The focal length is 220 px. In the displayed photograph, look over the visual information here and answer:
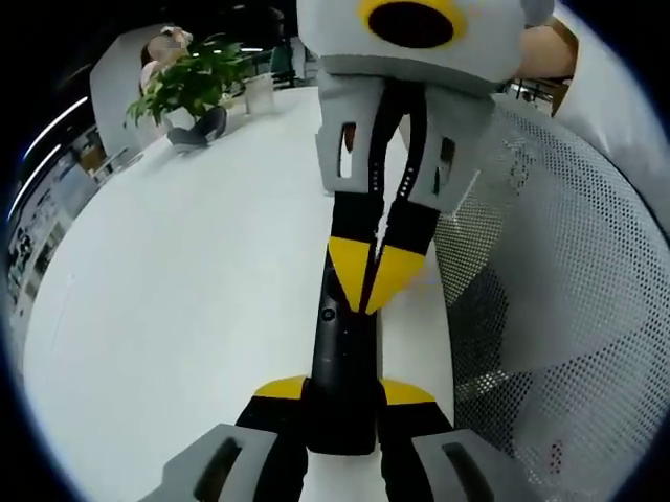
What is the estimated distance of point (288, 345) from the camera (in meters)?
0.143

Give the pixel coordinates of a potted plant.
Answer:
(194, 84)

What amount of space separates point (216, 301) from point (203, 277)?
0.033m

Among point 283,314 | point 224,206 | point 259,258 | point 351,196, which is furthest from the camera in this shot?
point 224,206

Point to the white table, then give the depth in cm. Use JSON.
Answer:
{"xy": [188, 272], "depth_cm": 17.8}

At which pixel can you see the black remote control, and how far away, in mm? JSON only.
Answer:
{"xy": [342, 345], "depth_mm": 135}

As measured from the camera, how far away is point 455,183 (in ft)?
0.300

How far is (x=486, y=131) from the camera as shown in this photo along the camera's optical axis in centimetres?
7.3

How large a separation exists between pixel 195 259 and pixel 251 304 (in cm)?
9.2

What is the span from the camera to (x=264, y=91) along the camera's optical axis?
449 millimetres

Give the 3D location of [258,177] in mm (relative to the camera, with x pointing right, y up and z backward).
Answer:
(-124, 128, -275)

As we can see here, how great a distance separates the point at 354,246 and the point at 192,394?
0.515 ft

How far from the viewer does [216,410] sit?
0.109 metres

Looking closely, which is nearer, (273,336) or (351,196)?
(351,196)

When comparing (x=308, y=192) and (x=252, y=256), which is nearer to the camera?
(x=252, y=256)

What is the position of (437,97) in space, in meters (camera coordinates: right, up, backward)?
(0.041, 0.078, -0.072)

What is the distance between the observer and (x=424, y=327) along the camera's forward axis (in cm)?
15.1

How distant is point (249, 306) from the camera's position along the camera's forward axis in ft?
0.524

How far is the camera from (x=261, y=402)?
74 millimetres

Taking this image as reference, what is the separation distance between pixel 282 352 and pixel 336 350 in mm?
39
